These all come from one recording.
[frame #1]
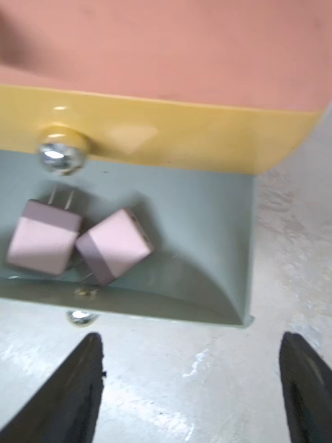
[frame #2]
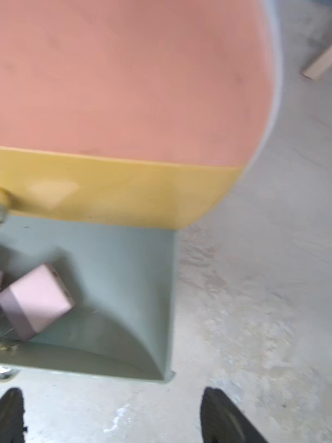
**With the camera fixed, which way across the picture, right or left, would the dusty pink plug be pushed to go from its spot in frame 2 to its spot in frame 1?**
Right

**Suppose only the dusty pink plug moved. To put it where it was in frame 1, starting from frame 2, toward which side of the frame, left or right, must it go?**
Right

